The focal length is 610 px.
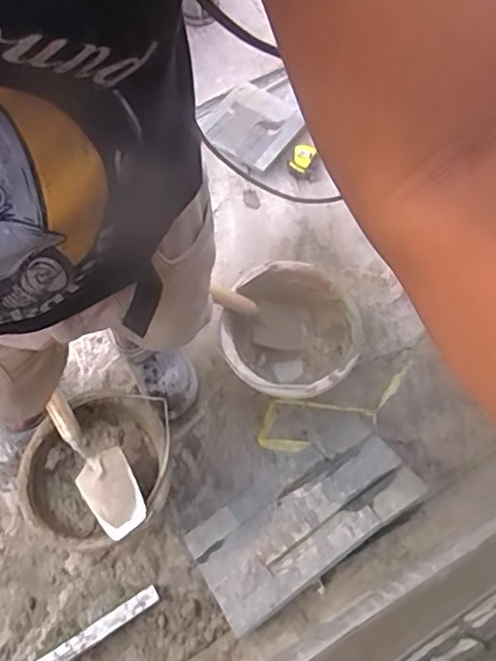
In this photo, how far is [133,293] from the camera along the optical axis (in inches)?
20.18

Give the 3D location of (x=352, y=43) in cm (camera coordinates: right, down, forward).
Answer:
(3.0, -8.3, 17.0)

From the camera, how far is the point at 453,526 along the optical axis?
1.079 m

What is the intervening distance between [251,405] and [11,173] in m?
0.985

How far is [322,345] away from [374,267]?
229 mm

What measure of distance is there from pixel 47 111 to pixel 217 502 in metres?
0.990

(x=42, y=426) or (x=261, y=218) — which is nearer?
(x=42, y=426)

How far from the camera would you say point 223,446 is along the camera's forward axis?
3.908ft

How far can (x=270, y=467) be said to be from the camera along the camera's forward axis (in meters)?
1.167

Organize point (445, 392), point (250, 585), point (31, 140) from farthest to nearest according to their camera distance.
point (445, 392) > point (250, 585) > point (31, 140)

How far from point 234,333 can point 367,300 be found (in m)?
0.324

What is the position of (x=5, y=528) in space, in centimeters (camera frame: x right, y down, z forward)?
(-44.5, 35.9, 113.8)

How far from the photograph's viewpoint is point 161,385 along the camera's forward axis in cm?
117.9

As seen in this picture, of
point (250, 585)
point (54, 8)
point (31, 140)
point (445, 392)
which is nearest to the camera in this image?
point (54, 8)

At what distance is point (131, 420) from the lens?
42.45 inches

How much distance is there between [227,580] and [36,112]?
953mm

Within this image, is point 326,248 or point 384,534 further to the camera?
point 326,248

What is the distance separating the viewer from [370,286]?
51.17 inches

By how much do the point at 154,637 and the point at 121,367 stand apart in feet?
1.581

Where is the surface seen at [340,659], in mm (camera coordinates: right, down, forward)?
(123, 439, 868)

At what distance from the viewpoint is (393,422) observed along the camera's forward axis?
47.49 inches

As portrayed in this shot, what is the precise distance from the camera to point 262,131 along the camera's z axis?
1.370 m
